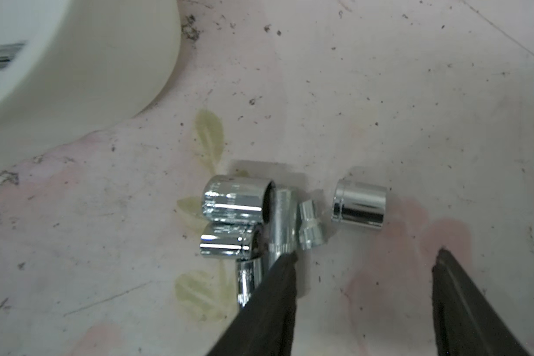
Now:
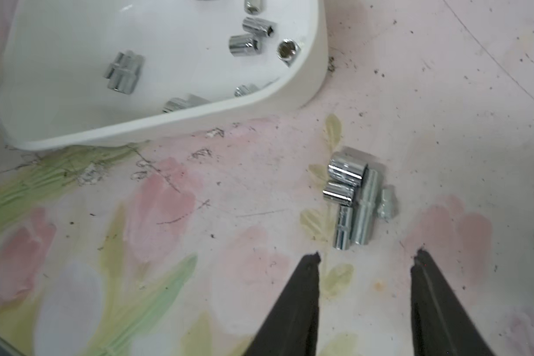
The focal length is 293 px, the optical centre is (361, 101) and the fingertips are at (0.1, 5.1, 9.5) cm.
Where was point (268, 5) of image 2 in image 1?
out of view
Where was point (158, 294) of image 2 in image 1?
out of view
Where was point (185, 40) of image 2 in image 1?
out of view
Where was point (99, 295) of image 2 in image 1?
out of view
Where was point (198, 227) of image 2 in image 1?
out of view
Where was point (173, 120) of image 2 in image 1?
out of view
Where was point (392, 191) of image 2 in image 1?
[319, 213]
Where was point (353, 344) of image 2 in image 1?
out of view
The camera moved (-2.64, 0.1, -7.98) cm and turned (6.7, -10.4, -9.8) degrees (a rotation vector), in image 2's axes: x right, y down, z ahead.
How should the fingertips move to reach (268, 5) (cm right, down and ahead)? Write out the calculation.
Match in image 1: out of view, so can't triangulate
Estimated depth ≈ 26.6 cm
Right of the camera ≈ -8.4 cm
Down from the camera ≈ -8.1 cm
From the fingertips = (right, down, depth) - fingertips = (-8.4, -8.1, 26.6) - (0.1, 5.1, 9.5) = (-8.5, -13.2, 17.1) cm
Between the fingers? no
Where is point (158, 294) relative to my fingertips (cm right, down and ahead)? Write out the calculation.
Match in image 1: out of view, so can't triangulate
Estimated depth ≈ 21.6 cm
Right of the camera ≈ -15.0 cm
Down from the camera ≈ 13.3 cm
From the fingertips = (right, down, depth) - fingertips = (-15.0, 13.3, 21.6) - (0.1, 5.1, 9.5) = (-15.1, 8.2, 12.1) cm
Between the fingers? no
